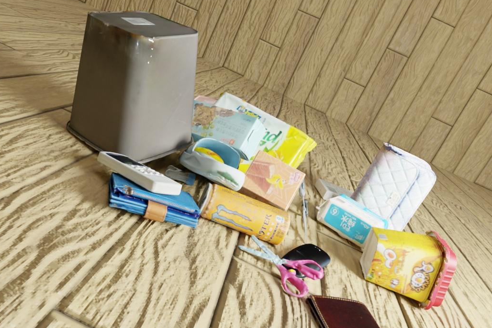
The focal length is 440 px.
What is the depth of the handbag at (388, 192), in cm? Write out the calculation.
Edge pixels: (428, 163), (387, 228)
Real span across the line of sight ≈ 17.3 cm
Span in the image = sqrt((428 - 387)^2 + (228 - 163)^2) = 77 px
Distance = focal length * real span / span in the image = 440 * 17.3 / 77 = 98.9 cm
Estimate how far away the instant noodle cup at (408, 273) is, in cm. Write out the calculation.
Edge pixels: (366, 239), (450, 281)
Real span across the line of sight ≈ 16.3 cm
Span in the image = sqrt((450 - 366)^2 + (281 - 239)^2) = 94 px
Distance = focal length * real span / span in the image = 440 * 16.3 / 94 = 76.3 cm
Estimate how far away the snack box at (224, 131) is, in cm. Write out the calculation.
Edge pixels: (193, 112), (262, 138)
Real span across the line of sight ≈ 15.0 cm
Span in the image = sqrt((262 - 193)^2 + (138 - 112)^2) = 74 px
Distance = focal length * real span / span in the image = 440 * 15.0 / 74 = 89.2 cm
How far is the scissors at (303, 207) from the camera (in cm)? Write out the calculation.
Edge pixels: (300, 185), (307, 243)
Real span across the line of sight ≈ 11.4 cm
Span in the image = sqrt((307 - 300)^2 + (243 - 185)^2) = 58 px
Distance = focal length * real span / span in the image = 440 * 11.4 / 58 = 86.5 cm
